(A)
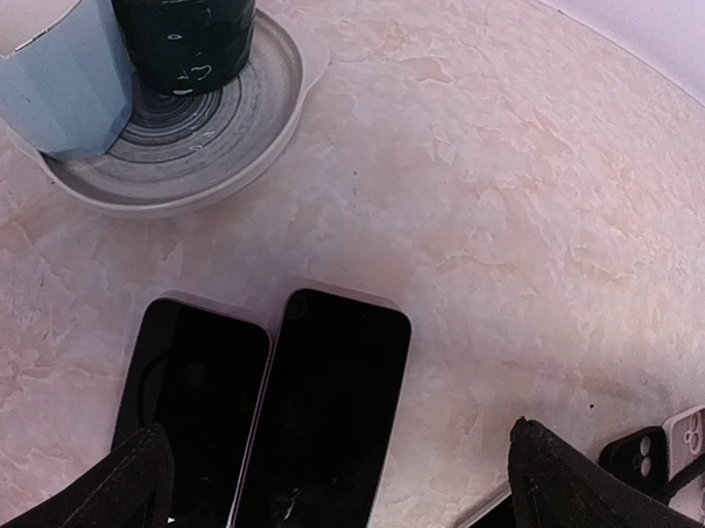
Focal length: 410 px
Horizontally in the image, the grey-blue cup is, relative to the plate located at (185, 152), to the left.
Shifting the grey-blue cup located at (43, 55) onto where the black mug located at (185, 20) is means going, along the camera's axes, 2in to the right, 1in up and 2in forward.
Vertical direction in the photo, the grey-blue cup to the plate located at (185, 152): down.
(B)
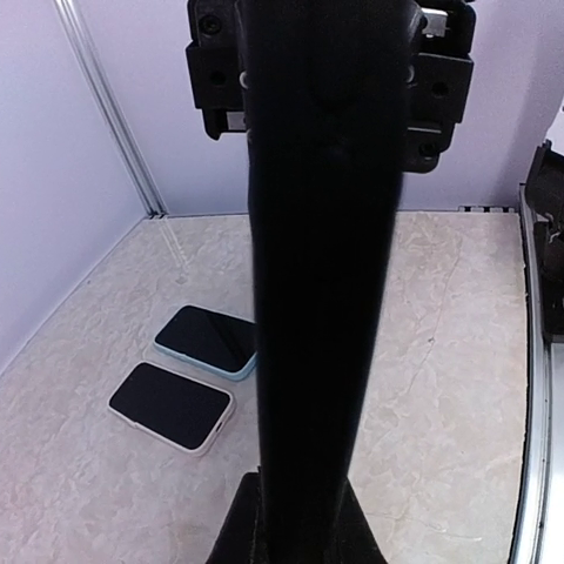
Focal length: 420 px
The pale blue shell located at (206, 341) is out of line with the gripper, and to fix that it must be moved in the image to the right.
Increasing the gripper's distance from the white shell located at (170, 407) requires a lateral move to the right.
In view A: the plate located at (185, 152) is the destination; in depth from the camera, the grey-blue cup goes farther
